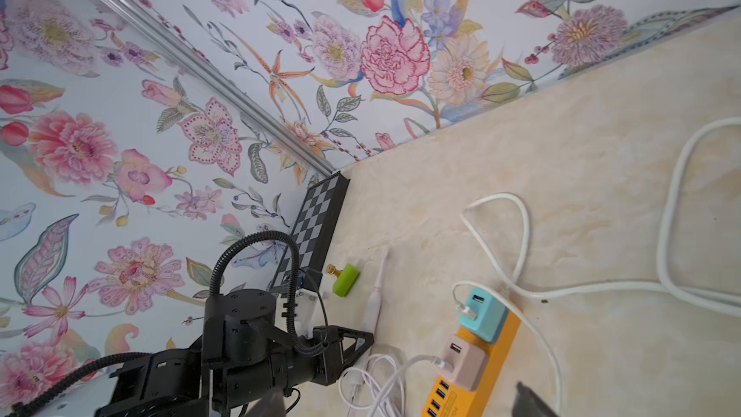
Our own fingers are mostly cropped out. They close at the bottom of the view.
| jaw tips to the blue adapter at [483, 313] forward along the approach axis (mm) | 166 |
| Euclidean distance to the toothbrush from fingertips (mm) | 408 |
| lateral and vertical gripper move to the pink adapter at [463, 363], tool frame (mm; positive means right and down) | (+61, +132) |
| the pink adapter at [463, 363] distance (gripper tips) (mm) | 201 |
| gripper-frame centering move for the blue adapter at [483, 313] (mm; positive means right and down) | (+83, +97) |
